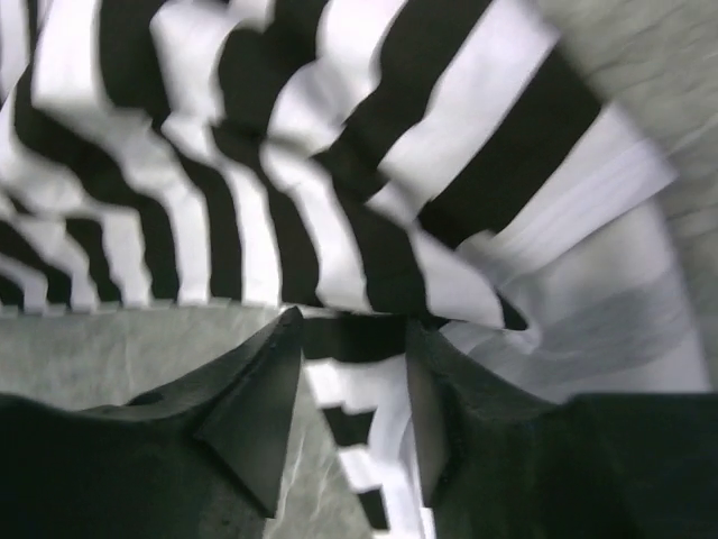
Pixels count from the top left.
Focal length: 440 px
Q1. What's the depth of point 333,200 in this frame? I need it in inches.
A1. 5.8

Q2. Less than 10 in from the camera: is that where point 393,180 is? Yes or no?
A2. Yes

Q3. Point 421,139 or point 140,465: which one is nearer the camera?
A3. point 140,465

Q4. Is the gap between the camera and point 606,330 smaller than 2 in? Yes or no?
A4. No

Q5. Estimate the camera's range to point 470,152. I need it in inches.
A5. 4.8

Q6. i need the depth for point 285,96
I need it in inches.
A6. 5.2

